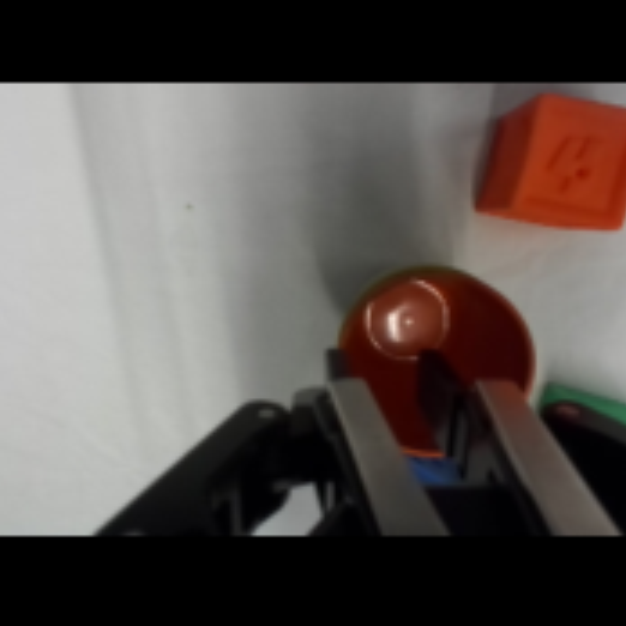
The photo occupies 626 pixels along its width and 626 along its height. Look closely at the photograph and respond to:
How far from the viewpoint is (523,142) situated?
21.4 centimetres

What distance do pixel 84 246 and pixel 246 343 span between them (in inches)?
4.76

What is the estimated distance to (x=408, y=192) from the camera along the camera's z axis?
262 mm

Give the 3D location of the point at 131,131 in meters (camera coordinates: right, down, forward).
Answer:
(-0.110, -0.110, 0.261)

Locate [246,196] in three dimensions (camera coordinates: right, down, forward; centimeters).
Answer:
(-4.1, -7.2, 26.6)

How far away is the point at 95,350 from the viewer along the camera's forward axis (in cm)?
28.8

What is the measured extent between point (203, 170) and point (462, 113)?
155 millimetres

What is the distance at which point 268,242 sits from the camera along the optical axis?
27.0 centimetres

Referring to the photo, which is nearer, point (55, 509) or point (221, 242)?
point (221, 242)

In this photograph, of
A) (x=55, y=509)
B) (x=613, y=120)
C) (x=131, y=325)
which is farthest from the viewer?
(x=55, y=509)

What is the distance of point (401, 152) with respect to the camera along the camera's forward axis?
25.8 centimetres

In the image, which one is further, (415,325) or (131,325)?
(131,325)

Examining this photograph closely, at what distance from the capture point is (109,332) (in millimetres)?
285

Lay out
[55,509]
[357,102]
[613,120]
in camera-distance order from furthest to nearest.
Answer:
[55,509] → [357,102] → [613,120]

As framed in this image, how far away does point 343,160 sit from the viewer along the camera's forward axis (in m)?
0.260

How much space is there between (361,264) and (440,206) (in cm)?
5.8

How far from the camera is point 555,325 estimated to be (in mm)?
273

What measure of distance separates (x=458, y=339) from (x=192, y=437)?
0.610 feet

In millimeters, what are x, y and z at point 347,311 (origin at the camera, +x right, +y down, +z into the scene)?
(21, -1, 276)

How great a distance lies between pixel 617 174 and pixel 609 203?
0.044 ft

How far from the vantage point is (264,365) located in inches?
11.22

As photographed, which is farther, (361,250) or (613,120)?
(361,250)

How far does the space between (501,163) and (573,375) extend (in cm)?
14.2
